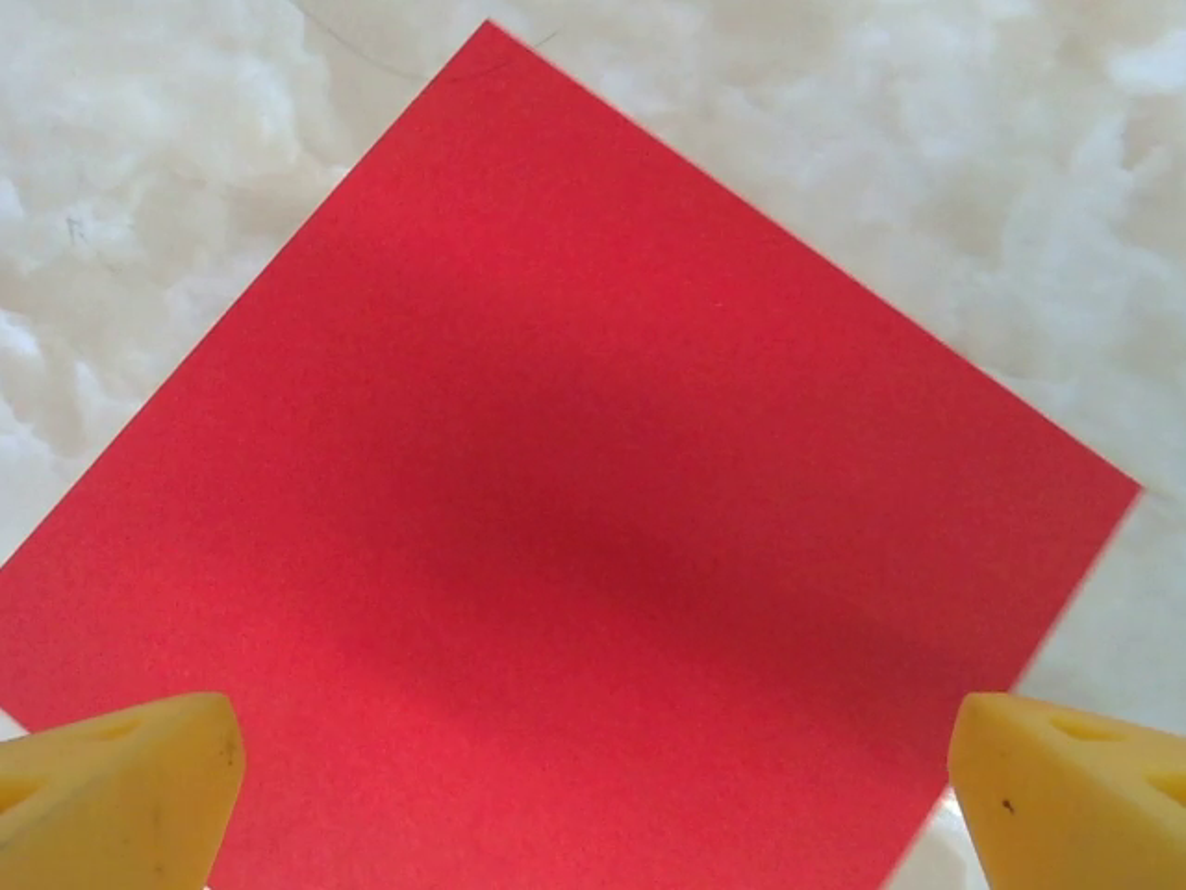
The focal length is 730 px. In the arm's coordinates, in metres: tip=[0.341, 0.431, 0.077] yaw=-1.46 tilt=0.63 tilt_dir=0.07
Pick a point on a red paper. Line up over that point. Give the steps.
Red paper: at (595, 551)
Where the gripper would land: (588, 671)
Gap right in the picture ≈ 0.002 m
Gap up in the picture ≈ 0.026 m
Picture right, in the arm's axes = (cos(yaw), sin(yaw)) = (cos(-1.46), sin(-1.46)) = (0.111, -0.994)
Picture up, in the arm's axes = (-sin(yaw), cos(yaw)) = (0.994, 0.111)
Move = gap right × picture right + gap up × picture up = 0.002 × (0.111, -0.994) + 0.026 × (0.994, 0.111) = (0.026, 0.001) m
Target = tip + move = (0.341, 0.431) + (0.026, 0.001) = (0.367, 0.432) m
Length of the move = √(0.026² + 0.001²) = 0.026 m
Lined up to begin with (within 0.02 m)? 0.026 ≥ 0.02, so no
